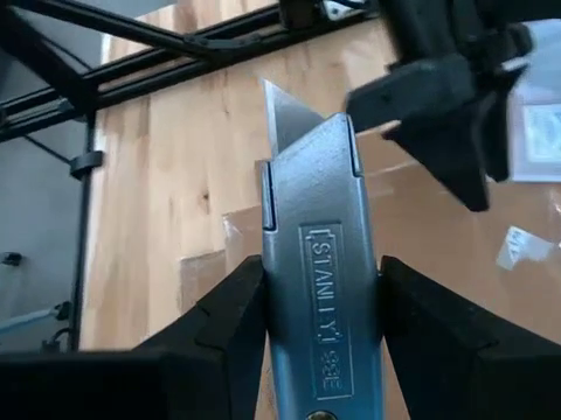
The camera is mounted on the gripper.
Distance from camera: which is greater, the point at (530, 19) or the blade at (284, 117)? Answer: the point at (530, 19)
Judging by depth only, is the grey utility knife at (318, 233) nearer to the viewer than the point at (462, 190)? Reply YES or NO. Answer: YES
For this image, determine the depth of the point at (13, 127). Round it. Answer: 25 in
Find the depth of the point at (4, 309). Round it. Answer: 59 in
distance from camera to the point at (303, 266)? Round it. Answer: 4 in
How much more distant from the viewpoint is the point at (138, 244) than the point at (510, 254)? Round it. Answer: 5 in
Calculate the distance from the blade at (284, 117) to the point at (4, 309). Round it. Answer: 71 in
